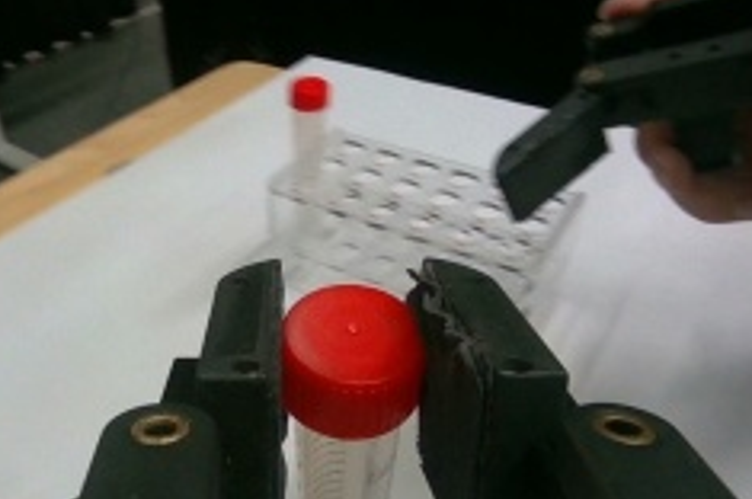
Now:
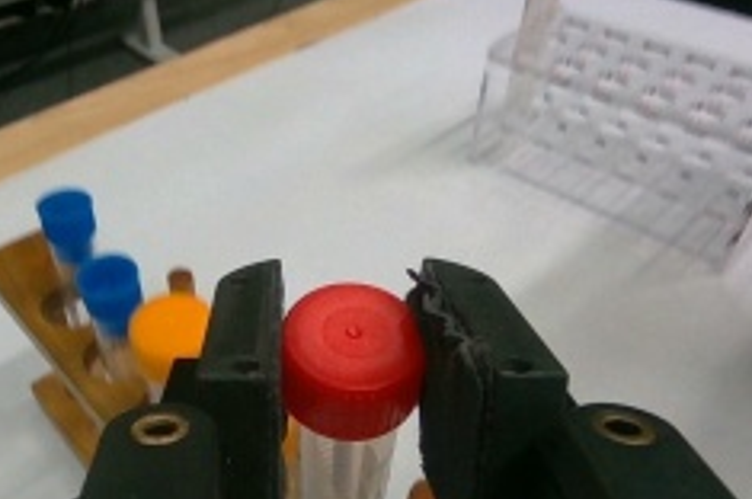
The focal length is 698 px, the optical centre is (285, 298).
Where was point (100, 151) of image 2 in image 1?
out of view
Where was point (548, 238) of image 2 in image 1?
hidden
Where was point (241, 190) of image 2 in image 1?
[44, 347]
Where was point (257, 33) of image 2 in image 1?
[68, 157]
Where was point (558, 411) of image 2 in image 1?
on the gripper
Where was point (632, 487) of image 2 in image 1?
on the gripper
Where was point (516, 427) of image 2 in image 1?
on the gripper
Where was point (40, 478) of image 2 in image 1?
out of view
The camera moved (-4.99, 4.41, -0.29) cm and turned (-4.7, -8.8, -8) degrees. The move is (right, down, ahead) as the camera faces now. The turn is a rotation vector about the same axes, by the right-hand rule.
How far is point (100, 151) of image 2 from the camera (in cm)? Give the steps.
In image 1: out of view, so can't triangulate
Depth ≈ 45.6 cm
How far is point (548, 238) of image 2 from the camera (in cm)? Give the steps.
In image 1: hidden, so can't triangulate
Depth ≈ 37.3 cm
